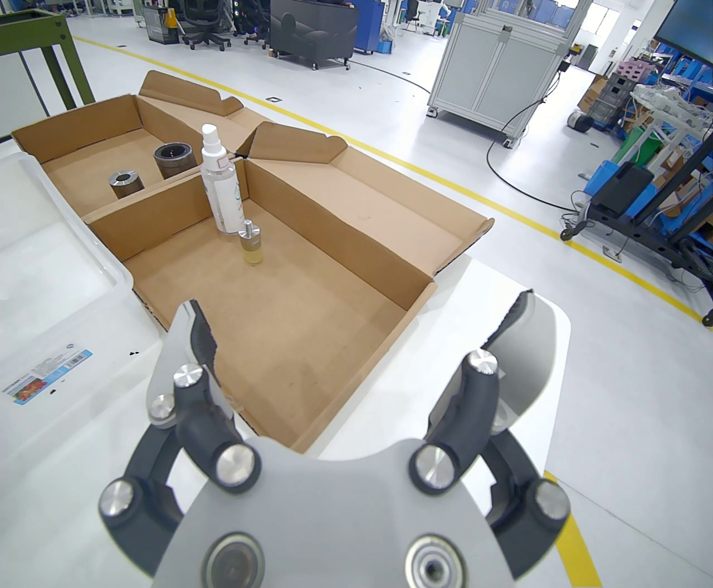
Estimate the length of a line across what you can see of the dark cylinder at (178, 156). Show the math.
Actual size ≈ 5.1 cm
Edges: (157, 165), (192, 151)
Apparent size = √((192 - 157)² + (165 - 151)²) = 38 px
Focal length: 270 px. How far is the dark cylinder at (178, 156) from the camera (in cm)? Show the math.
Distance from the camera = focal length · actual size / apparent size = 270 · 5.1 / 38 = 36.2 cm
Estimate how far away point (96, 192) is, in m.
0.401
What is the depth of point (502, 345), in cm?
8.5
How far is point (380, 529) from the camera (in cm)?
4.8
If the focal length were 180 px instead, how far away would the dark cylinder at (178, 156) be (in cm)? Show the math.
Distance from the camera = focal length · actual size / apparent size = 180 · 5.1 / 38 = 24.2 cm
